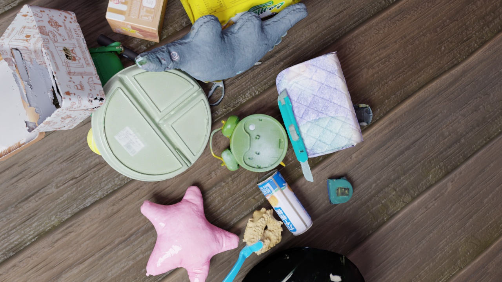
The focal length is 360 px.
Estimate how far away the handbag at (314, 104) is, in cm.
74.0
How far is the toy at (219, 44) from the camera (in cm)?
68.0
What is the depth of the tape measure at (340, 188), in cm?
78.1
